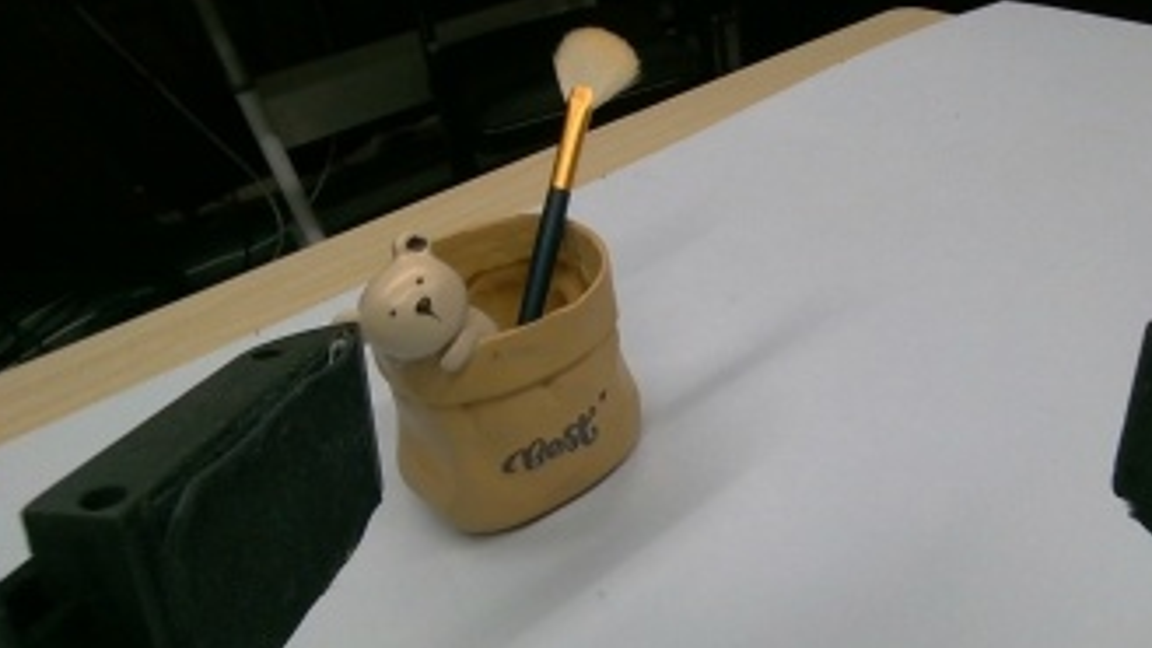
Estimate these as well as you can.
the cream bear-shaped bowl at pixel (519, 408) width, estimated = 67 mm.
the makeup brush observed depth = 263 mm.
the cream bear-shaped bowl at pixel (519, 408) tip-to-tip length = 98 mm.
